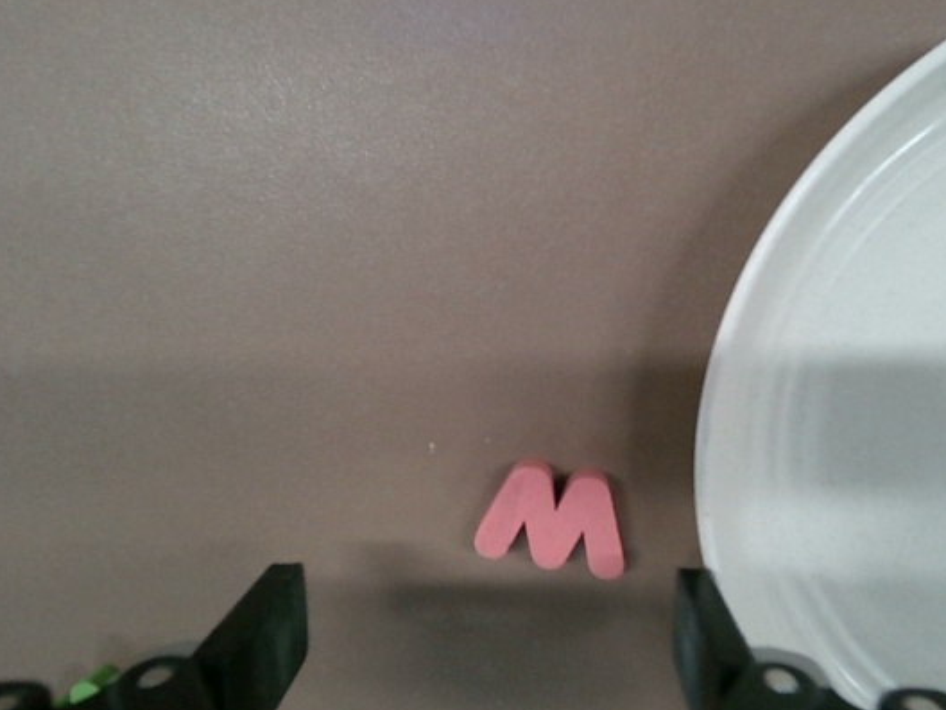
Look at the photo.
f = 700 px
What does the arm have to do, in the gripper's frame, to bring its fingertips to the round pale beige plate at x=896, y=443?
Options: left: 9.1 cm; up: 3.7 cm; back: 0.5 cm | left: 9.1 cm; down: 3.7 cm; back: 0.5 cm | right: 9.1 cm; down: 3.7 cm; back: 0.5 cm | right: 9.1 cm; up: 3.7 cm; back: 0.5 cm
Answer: right: 9.1 cm; up: 3.7 cm; back: 0.5 cm
